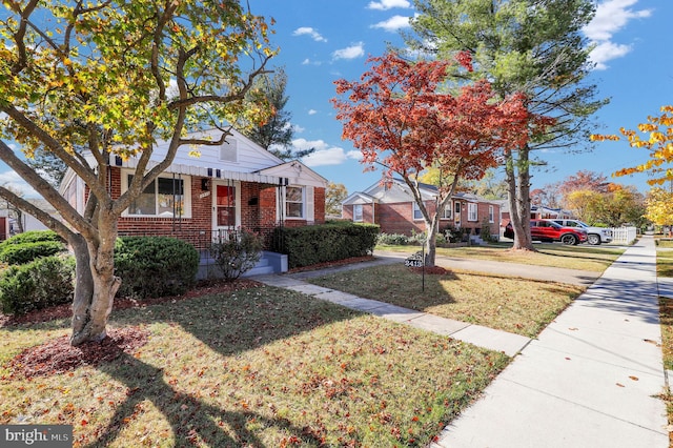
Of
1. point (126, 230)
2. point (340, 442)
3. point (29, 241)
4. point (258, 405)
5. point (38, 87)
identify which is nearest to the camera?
point (340, 442)

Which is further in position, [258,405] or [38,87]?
[38,87]

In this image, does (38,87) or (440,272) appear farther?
(440,272)

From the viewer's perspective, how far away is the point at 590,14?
12977mm

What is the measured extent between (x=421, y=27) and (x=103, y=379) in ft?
55.0

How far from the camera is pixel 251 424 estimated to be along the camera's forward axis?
2.65 m

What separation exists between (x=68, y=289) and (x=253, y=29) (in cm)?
588

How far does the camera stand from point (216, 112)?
5.91 m

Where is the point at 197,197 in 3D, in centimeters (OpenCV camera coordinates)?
(-466, -90, 1069)

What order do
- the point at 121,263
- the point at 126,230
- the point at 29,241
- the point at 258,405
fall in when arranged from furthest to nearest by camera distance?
the point at 29,241
the point at 126,230
the point at 121,263
the point at 258,405

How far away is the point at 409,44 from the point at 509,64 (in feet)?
16.1

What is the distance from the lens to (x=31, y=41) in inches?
189

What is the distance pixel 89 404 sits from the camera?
2934mm

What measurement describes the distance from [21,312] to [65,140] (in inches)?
126

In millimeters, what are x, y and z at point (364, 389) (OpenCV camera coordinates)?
(279, 1658, 3195)

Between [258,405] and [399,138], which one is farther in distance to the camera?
[399,138]

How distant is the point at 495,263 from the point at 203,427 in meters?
12.1

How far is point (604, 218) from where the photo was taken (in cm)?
3609

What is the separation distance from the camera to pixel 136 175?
13.6 feet

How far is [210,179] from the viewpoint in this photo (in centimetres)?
1099

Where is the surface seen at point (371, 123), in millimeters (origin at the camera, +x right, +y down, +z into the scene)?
(1041, -2969, 9438)

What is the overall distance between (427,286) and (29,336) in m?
7.49

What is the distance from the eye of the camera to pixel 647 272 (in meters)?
10.5
